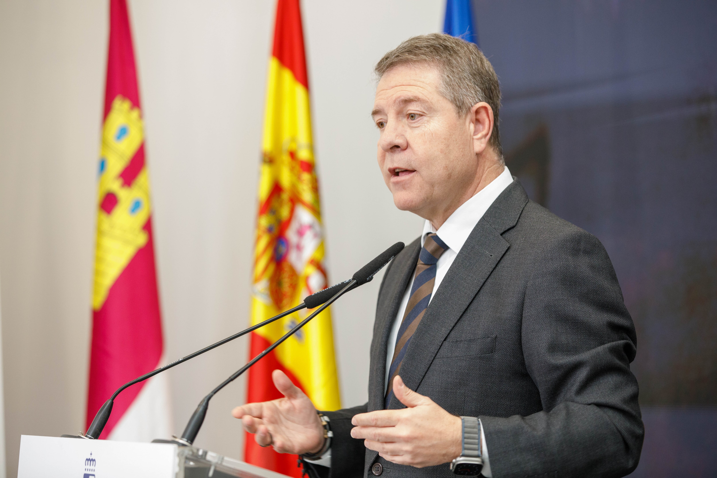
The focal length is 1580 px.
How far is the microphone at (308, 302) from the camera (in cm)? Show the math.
Edges: (180, 440), (398, 242)
Physical size across the view ≈ 37.4 cm
Size in the image = sqrt((398 - 180)^2 + (440 - 242)^2) = 294 px
Distance = focal length * physical size / size in the image = 1580 * 37.4 / 294 = 201.0 cm
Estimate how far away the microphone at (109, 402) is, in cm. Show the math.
Edges: (79, 437), (352, 279)
Physical size across the view ≈ 39.1 cm
Size in the image = sqrt((352 - 79)^2 + (437 - 279)^2) = 315 px
Distance = focal length * physical size / size in the image = 1580 * 39.1 / 315 = 196.1 cm
